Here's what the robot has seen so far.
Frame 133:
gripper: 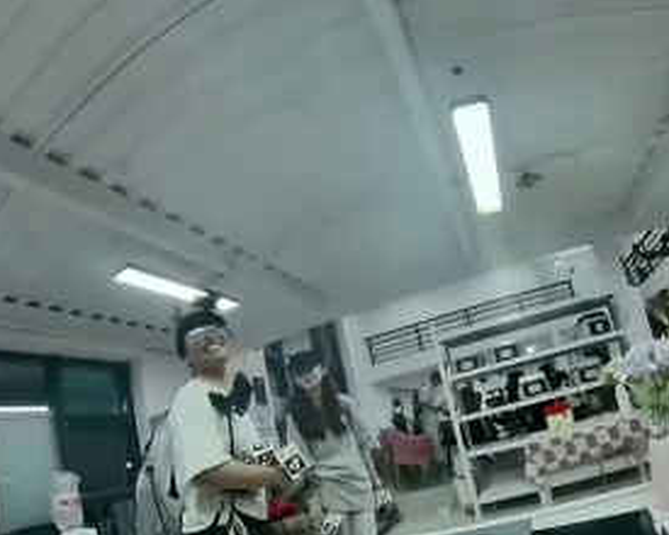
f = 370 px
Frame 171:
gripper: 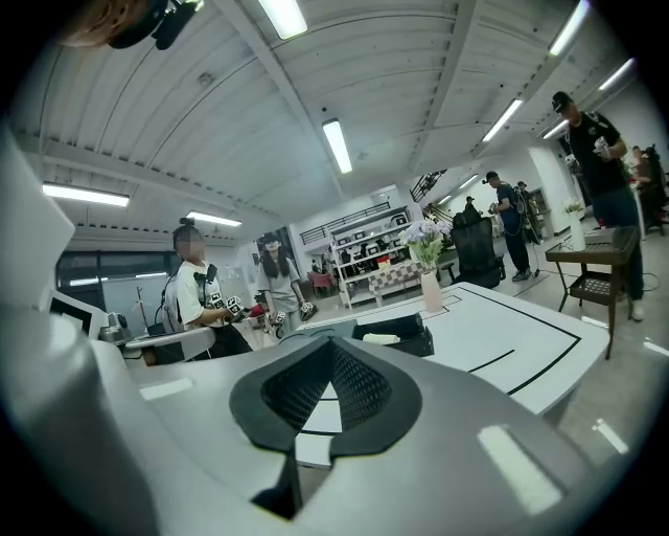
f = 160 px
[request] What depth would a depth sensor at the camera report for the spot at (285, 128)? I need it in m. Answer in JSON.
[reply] {"result_m": 1.66}
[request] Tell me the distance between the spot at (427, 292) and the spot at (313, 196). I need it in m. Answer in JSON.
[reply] {"result_m": 3.95}
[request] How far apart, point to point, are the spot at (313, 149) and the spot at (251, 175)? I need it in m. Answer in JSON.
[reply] {"result_m": 1.15}
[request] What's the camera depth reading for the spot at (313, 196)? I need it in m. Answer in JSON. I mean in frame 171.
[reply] {"result_m": 3.87}
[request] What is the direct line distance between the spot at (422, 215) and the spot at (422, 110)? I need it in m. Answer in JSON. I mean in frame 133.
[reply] {"result_m": 1.47}
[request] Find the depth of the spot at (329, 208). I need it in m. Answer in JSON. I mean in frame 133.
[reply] {"result_m": 3.30}
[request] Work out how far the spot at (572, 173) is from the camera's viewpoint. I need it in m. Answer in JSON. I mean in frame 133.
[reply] {"result_m": 3.03}
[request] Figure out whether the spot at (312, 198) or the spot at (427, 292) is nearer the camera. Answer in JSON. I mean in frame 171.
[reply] {"result": "spot at (427, 292)"}
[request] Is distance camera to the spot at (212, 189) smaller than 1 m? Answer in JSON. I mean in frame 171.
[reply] {"result": false}
